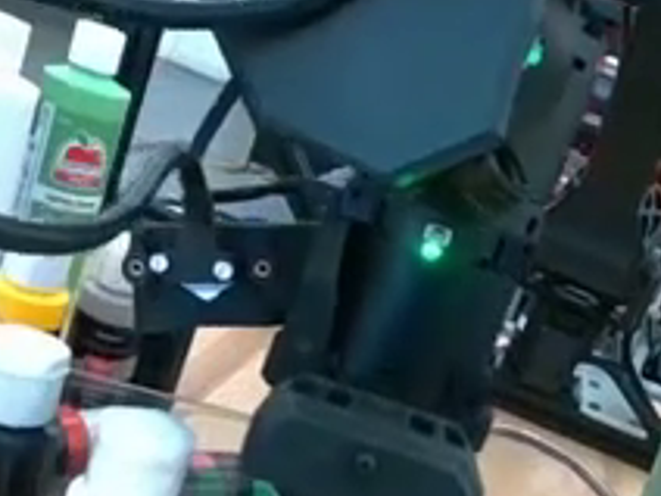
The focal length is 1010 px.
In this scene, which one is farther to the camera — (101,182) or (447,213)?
(101,182)

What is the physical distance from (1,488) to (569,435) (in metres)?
0.490

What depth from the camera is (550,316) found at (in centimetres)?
70.2

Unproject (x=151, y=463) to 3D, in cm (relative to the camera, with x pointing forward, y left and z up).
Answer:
(26.5, 4.8, -5.8)

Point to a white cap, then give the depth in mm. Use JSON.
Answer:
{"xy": [20, 372], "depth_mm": 289}

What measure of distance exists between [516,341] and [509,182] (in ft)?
1.541

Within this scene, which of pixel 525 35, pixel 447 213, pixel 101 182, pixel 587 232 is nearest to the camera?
pixel 525 35

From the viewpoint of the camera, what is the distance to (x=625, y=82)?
589 mm

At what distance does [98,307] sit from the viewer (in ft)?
1.446

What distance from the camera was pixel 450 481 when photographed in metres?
0.232

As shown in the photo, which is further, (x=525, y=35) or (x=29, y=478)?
(x=29, y=478)

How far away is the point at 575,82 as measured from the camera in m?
0.276

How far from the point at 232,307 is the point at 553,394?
0.465 meters

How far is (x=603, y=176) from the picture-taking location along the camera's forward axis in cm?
62.8

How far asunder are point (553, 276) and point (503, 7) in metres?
0.484

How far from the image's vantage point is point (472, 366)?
296mm

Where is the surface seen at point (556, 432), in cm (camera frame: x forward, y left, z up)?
(70.1, -15.6, -12.8)

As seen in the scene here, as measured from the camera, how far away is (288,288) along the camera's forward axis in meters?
0.296
